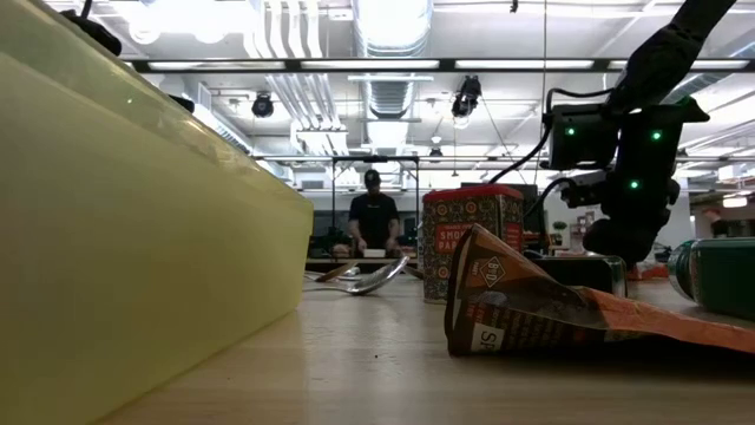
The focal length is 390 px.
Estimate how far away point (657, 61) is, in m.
0.40
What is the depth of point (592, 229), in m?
0.43
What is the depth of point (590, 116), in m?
0.43
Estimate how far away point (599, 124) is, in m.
0.42
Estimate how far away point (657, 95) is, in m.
0.42
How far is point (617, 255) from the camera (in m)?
0.42
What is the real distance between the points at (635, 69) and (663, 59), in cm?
2.5
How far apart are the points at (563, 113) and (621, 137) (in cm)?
6.8
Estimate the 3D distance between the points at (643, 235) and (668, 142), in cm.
10.1
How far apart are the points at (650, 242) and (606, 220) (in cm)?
4.8
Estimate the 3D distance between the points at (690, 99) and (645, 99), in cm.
4.1
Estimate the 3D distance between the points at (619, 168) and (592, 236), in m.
0.09
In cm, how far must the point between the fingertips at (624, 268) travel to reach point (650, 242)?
11.4
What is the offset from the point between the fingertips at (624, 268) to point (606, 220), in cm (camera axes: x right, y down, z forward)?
-6.6, -6.6, -7.0
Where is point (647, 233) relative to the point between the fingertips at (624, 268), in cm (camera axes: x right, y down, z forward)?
-3.8, -5.3, -9.7
